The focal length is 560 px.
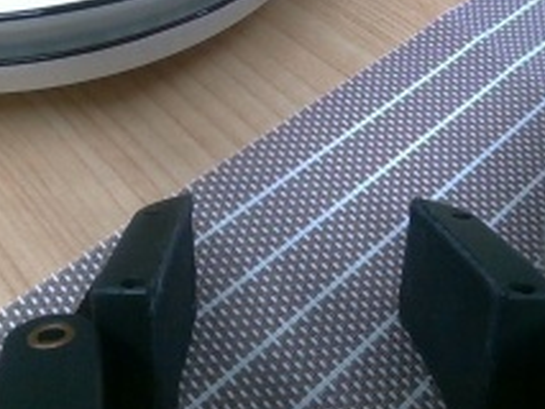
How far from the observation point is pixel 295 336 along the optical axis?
0.107 m

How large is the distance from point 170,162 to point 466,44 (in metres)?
0.091

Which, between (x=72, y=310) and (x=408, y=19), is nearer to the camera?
(x=72, y=310)

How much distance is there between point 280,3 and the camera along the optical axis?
16.1cm

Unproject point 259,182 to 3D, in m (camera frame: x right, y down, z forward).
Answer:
(-0.003, -0.005, 0.126)

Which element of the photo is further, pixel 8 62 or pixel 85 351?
pixel 8 62

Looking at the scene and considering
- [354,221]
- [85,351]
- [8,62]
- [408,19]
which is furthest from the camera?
[408,19]

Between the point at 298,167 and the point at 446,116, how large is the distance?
4.3cm

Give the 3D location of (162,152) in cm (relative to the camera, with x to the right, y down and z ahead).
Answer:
(-2.6, -1.2, 12.8)

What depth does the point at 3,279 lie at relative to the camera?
0.107 meters

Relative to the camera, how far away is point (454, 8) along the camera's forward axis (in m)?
0.168

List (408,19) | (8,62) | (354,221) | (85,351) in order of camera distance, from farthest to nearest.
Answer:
(408,19), (354,221), (8,62), (85,351)

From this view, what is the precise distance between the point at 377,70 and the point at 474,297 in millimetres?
92

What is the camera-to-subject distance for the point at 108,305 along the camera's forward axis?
6.5 centimetres

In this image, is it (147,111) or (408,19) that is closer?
(147,111)

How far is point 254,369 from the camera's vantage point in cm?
10.3

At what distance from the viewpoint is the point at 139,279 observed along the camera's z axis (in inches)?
2.68

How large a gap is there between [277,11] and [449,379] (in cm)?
11.5

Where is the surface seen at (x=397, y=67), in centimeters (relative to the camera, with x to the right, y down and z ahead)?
(3.3, -3.7, 15.1)

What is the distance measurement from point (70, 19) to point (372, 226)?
73mm

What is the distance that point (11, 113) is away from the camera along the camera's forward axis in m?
0.129

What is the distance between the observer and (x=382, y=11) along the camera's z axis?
164mm

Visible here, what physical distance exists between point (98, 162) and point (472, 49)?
4.19 inches
